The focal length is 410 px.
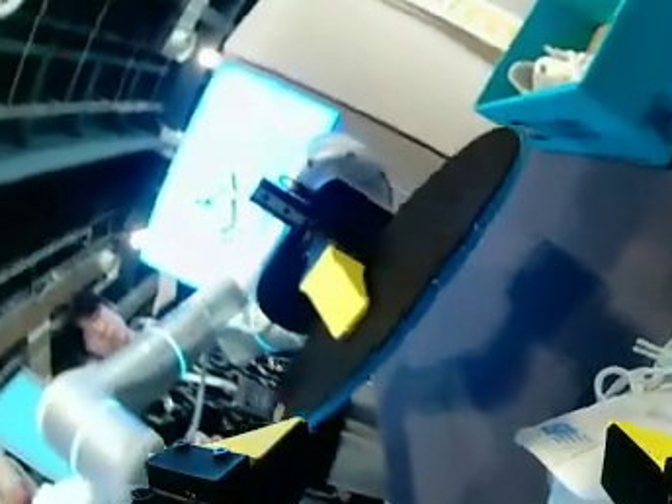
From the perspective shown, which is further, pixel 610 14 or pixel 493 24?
pixel 493 24

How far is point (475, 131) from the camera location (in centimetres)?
191.9

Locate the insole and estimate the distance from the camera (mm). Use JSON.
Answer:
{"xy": [391, 286], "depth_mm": 153}

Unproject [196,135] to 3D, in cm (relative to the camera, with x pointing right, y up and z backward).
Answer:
(-66.9, 52.4, -177.9)

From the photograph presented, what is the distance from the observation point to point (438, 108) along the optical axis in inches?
74.74

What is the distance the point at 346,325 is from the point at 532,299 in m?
0.40

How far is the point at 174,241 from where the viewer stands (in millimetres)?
1879

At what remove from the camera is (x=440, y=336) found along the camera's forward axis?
72.7 centimetres

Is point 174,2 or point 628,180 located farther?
point 174,2

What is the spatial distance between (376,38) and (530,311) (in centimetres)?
180.0

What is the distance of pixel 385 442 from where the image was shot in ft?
2.50

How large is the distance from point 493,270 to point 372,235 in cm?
43.5

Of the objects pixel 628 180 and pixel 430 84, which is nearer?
pixel 628 180

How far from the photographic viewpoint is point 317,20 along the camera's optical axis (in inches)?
71.86

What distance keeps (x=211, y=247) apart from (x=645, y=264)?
1805 mm

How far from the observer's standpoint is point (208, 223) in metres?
1.86

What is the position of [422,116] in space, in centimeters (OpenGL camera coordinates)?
(39.3, 66.2, -188.9)

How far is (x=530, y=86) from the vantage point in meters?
0.55
